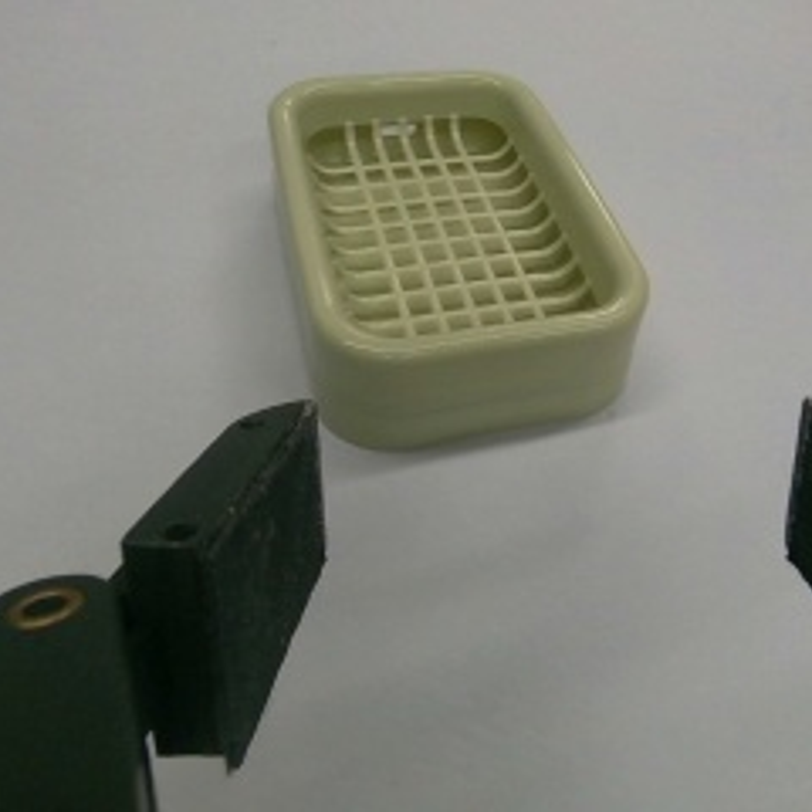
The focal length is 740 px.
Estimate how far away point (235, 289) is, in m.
0.213
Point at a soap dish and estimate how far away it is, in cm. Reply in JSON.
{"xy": [458, 255], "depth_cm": 21.3}
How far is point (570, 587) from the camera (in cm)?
16.5
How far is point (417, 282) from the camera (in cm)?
20.3
